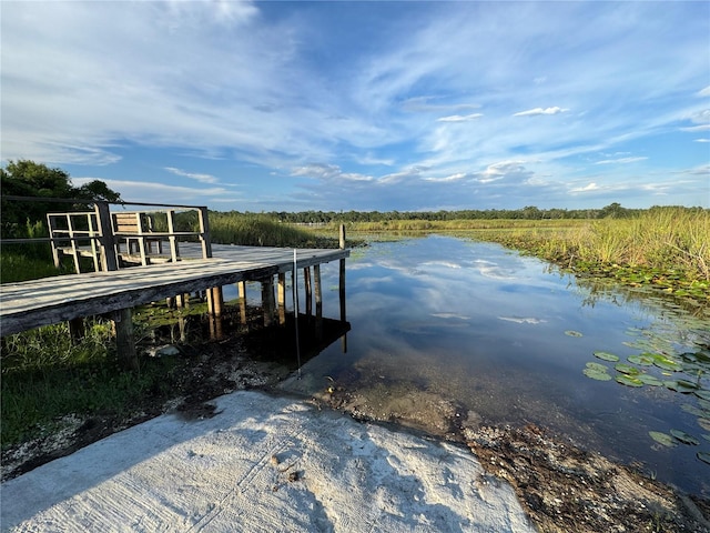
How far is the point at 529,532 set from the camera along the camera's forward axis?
204cm

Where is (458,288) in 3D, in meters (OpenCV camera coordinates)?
(3.44, 0.72, 10.44)

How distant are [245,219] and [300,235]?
3.09 m

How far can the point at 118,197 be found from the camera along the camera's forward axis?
16828 millimetres

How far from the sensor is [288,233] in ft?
56.5

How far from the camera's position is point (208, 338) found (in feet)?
19.5

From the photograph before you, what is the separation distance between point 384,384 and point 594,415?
2496 millimetres

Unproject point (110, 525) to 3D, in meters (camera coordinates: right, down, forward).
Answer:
(-1.47, 1.55, 1.89)

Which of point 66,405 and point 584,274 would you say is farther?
point 584,274

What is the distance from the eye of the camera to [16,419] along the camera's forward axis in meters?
2.99

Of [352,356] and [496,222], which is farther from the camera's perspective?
[496,222]

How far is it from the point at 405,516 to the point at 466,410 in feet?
6.35

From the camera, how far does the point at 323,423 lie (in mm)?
3191

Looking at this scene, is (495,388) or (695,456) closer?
(695,456)

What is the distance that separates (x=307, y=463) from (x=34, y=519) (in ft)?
5.52

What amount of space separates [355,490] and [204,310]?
6660 mm

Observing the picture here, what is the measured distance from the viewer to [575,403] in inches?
156

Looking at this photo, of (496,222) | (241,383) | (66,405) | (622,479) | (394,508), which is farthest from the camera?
(496,222)

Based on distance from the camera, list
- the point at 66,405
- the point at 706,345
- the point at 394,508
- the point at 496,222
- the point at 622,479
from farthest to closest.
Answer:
the point at 496,222, the point at 706,345, the point at 66,405, the point at 622,479, the point at 394,508

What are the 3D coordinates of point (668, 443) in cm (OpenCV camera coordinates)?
(317, 179, 318)

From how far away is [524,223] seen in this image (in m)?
45.0

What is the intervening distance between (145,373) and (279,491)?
2.82 metres

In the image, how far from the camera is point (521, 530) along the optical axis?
205 centimetres
